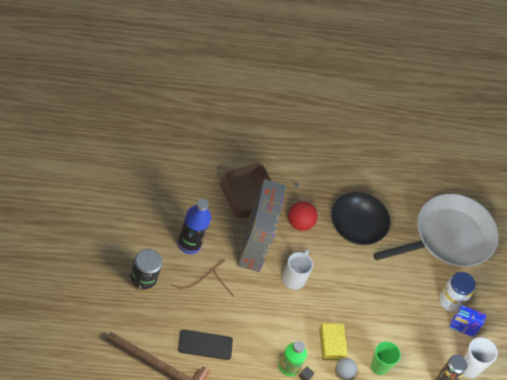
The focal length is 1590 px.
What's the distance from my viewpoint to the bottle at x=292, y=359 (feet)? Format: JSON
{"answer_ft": 13.6}
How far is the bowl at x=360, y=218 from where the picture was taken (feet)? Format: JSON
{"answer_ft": 14.9}
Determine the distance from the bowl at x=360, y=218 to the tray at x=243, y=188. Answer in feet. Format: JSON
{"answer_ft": 1.1}
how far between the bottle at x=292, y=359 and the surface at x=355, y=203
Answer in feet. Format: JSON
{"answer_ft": 1.9}
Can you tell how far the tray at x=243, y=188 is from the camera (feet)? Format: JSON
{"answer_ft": 14.8}
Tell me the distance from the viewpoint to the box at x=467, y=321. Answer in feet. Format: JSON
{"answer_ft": 14.3}
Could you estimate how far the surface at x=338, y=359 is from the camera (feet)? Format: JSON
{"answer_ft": 14.0}
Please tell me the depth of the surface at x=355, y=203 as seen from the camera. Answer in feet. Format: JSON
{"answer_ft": 14.9}
